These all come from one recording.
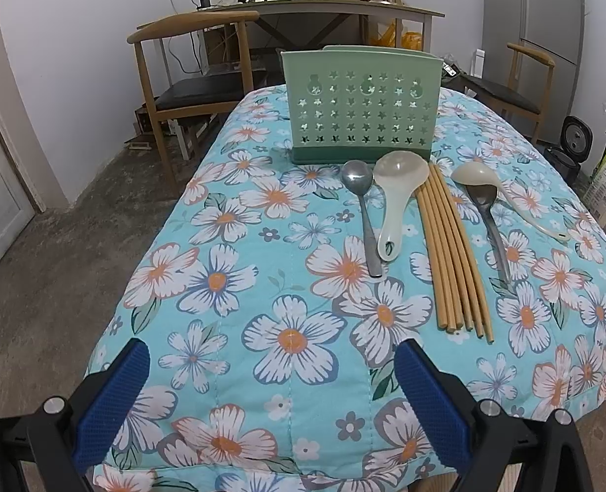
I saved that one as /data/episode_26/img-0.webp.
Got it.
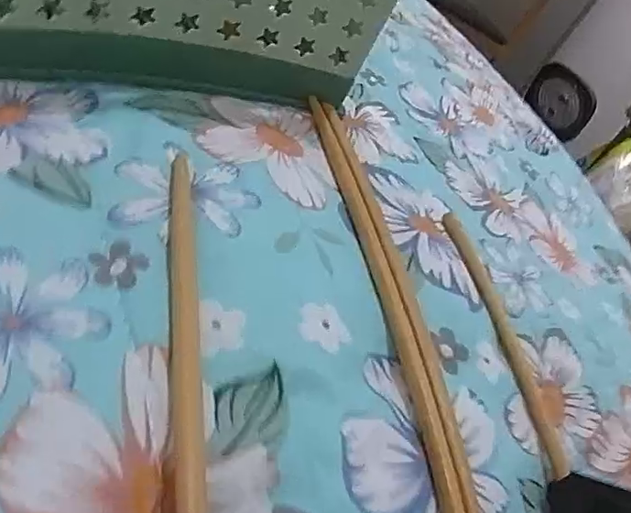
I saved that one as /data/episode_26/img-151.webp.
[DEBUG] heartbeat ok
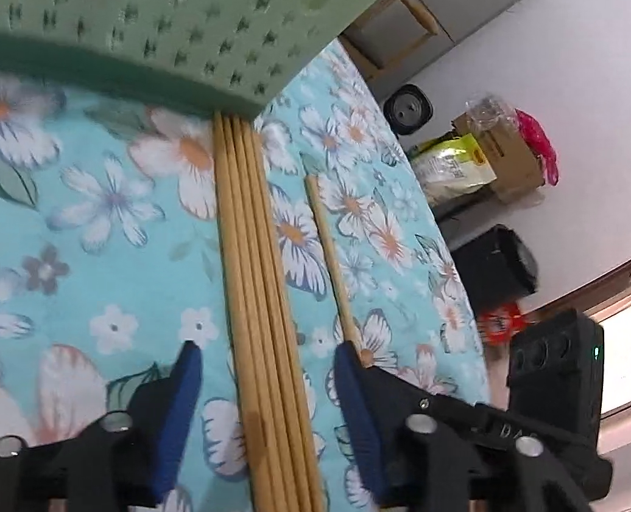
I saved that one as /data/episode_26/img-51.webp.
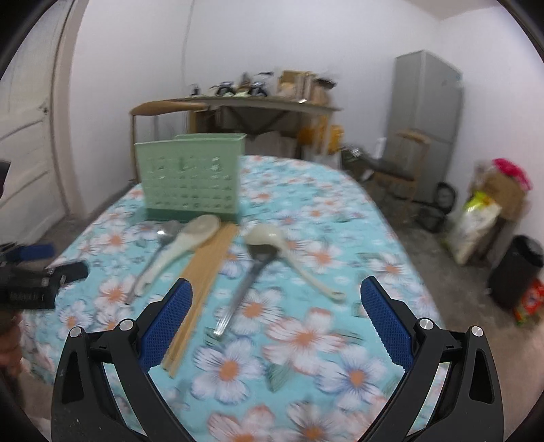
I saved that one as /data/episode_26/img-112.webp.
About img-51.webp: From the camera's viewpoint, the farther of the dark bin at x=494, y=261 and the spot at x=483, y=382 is the dark bin at x=494, y=261.
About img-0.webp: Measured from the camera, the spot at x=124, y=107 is 150.1 cm away.
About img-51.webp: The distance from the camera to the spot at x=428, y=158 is 165.2 cm.
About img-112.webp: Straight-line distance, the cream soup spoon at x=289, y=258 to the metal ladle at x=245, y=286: 7.5 cm.
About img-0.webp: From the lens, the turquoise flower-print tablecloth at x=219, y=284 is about 22.3 cm away.
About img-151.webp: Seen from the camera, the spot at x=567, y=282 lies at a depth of 28.6 cm.
